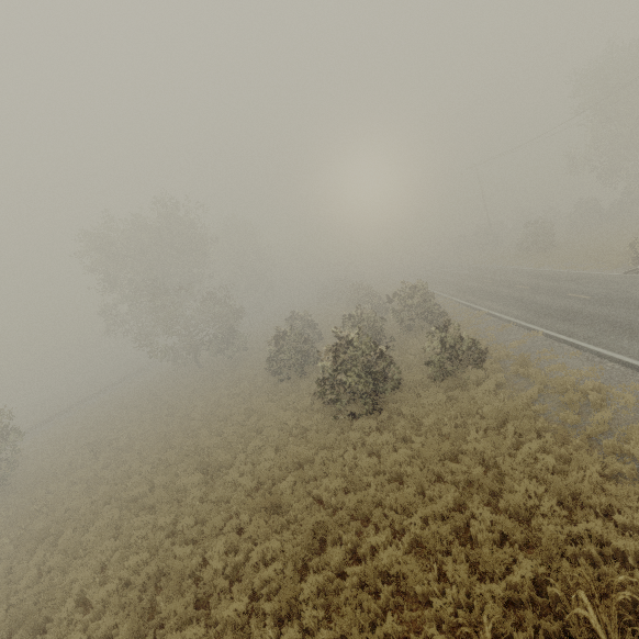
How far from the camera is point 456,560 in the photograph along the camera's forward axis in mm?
7599

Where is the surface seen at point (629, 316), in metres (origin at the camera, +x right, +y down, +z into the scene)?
(13.01, -0.11, 14.99)

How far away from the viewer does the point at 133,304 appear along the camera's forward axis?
1267 inches

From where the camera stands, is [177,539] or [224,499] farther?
[224,499]

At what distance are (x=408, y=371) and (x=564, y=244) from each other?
91.5 feet

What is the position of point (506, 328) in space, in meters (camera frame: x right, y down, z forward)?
(10.14, 0.51, 19.28)

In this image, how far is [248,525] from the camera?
10946 mm

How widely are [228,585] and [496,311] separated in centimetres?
2020

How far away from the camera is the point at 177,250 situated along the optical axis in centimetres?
3330

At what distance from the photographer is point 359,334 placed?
15.4 meters

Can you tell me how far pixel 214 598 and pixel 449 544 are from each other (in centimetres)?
572

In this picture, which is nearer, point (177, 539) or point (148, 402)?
point (177, 539)

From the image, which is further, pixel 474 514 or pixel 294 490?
pixel 294 490

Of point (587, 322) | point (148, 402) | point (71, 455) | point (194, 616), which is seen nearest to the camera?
point (194, 616)

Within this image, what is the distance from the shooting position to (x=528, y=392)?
12.0 meters

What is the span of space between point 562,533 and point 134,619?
32.1ft

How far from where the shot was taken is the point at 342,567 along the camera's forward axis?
27.6ft

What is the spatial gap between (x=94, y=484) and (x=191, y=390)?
43.0 feet

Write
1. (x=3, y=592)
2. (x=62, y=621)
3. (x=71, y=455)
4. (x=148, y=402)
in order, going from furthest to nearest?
(x=148, y=402) → (x=71, y=455) → (x=3, y=592) → (x=62, y=621)

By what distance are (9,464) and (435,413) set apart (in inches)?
966

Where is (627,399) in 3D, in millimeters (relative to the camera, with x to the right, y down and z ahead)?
(8632, 2237, 10053)

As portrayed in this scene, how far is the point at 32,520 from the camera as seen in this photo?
16.1 metres
